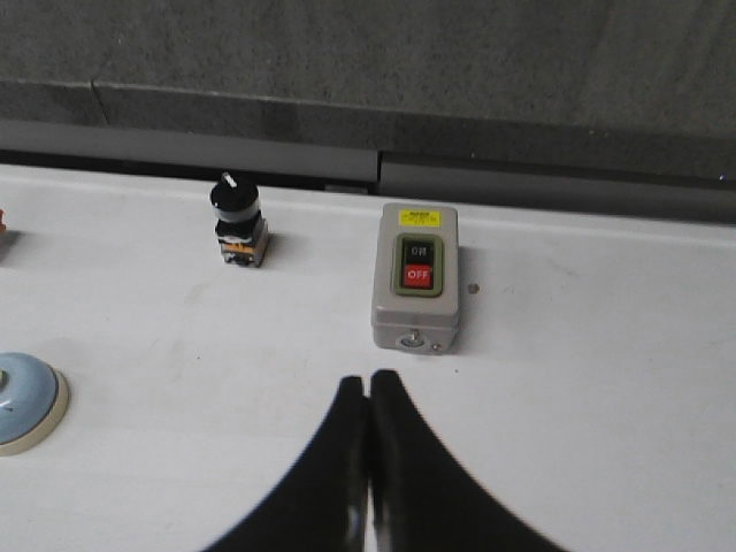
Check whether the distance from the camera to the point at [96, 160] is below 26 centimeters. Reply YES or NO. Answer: NO
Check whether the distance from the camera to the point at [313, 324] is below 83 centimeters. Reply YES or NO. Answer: YES
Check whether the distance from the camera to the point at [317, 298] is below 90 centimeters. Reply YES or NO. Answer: YES
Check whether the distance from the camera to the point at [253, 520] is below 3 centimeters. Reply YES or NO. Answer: NO
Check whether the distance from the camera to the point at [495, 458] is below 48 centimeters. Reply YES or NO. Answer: YES
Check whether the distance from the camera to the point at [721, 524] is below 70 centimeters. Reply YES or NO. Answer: YES
